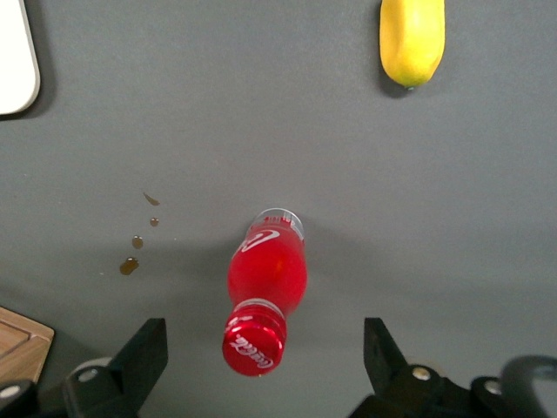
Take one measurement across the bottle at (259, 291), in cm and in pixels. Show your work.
Actual span ≈ 4.2 cm
Endpoints: (228, 289), (302, 295)
Span in the image = √((302 − 228)² + (295 − 289)²) = 74 px
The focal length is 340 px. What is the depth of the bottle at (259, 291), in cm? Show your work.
Distance from the camera = focal length × actual span ÷ span in the image = 340 × 4.2 ÷ 74 = 19.3 cm
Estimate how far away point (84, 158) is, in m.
0.314
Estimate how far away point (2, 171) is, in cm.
31.8
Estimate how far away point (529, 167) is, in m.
0.305
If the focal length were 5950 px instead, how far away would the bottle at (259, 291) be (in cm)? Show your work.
Distance from the camera = focal length × actual span ÷ span in the image = 5950 × 4.2 ÷ 74 = 337.7 cm
